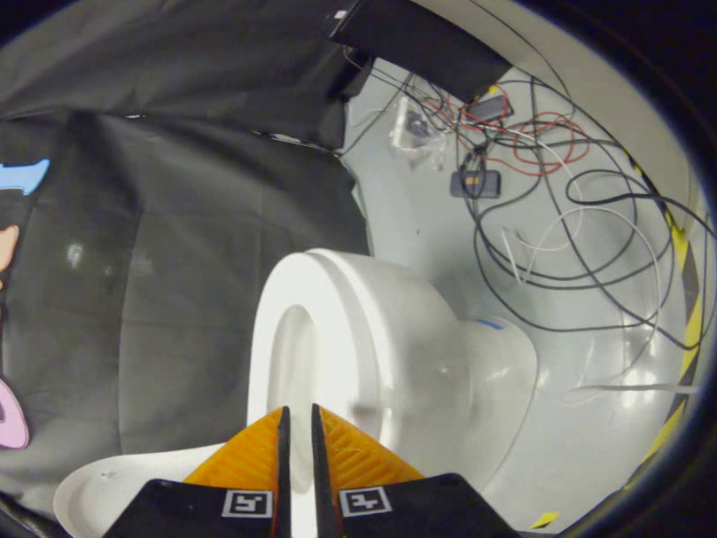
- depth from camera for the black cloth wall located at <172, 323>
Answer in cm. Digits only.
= 55.4
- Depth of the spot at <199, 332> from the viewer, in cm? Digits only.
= 58.4
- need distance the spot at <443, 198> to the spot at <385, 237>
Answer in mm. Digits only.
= 214
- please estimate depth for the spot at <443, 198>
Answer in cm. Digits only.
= 56.2
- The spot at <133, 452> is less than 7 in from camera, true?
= No.
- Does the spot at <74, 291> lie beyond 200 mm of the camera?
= Yes.
